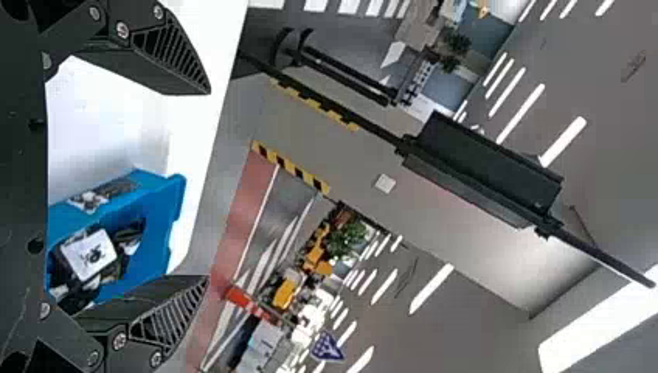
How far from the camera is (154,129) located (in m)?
0.551

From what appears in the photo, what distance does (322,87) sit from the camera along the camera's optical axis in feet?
8.791

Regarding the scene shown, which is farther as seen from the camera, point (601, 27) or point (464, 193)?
point (601, 27)

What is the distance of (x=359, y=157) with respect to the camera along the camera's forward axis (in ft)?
8.541

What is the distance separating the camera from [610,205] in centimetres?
249.7

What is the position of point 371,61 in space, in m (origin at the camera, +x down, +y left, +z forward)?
(-2.039, -0.695, 5.518)

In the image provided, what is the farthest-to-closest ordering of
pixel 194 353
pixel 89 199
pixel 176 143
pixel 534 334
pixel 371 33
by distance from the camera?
pixel 194 353, pixel 371 33, pixel 534 334, pixel 176 143, pixel 89 199

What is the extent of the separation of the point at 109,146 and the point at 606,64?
511.9cm

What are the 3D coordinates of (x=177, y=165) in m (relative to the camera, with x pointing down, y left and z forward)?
(-0.039, 0.303, 0.667)

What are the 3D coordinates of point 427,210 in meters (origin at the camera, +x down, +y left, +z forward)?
(0.194, -0.751, 2.570)

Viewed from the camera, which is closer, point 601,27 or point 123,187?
point 123,187

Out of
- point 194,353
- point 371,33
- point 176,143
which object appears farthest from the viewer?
point 194,353

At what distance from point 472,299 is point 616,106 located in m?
2.390

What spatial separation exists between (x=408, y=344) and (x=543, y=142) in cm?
321.7

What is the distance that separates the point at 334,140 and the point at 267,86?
2.186 feet

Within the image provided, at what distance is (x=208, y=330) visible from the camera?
5273 mm

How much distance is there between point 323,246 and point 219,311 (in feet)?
18.257

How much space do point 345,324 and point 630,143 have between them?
695.4 cm

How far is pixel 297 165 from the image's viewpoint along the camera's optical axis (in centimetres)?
283.1

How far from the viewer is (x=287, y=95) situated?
2625mm

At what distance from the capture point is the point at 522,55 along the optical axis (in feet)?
27.431

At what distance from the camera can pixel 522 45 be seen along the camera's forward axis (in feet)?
29.434

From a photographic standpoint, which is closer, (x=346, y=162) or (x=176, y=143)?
(x=176, y=143)
